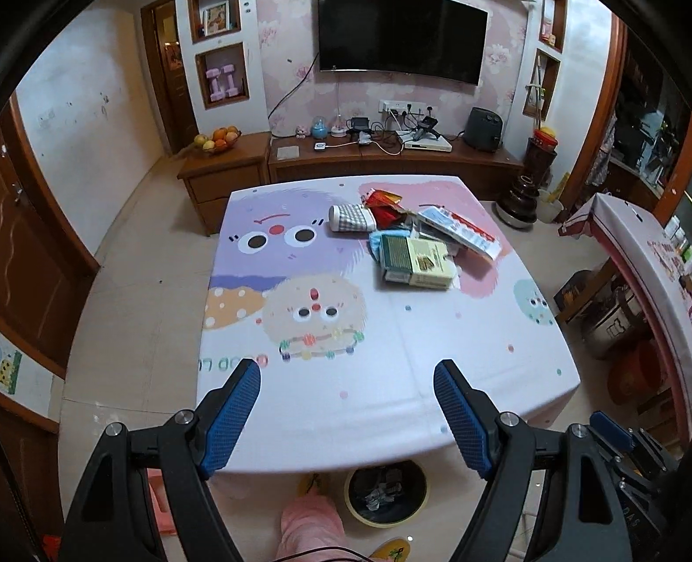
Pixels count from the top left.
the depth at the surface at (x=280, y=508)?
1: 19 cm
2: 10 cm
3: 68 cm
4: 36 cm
3
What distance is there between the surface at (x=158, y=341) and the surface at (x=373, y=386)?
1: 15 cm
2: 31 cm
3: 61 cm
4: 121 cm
4
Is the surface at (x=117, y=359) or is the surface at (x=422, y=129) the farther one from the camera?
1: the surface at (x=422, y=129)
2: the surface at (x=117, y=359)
1
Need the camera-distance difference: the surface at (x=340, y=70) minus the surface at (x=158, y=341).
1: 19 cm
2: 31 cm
1
